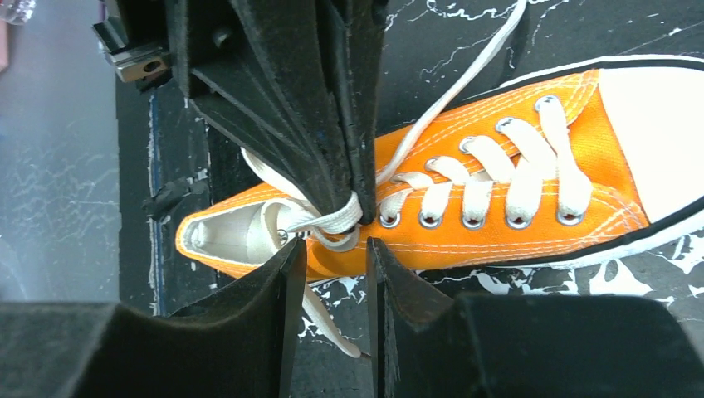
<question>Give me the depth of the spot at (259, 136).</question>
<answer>about 0.137 m</answer>
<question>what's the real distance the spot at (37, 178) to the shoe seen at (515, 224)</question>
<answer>about 0.557 m</answer>
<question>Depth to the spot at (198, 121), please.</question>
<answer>about 0.315 m</answer>
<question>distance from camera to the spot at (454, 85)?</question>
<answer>about 0.190 m</answer>
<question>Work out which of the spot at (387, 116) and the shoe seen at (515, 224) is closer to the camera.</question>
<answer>the shoe seen at (515, 224)</answer>
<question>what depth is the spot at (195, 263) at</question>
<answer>about 0.287 m</answer>
